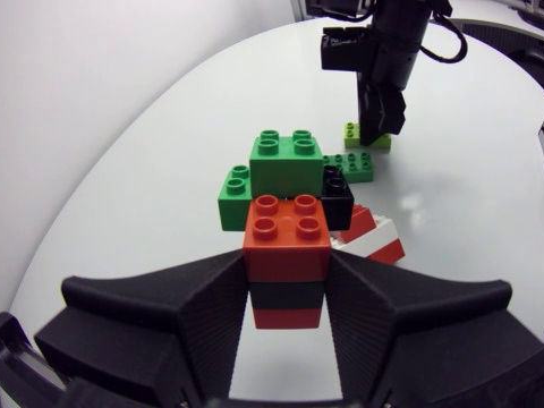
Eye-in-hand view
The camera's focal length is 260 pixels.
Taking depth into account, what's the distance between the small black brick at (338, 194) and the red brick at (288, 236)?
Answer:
Around 3.8 cm.
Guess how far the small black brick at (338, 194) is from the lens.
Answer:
Around 12.1 cm.
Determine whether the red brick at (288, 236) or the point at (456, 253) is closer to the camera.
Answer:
The red brick at (288, 236).
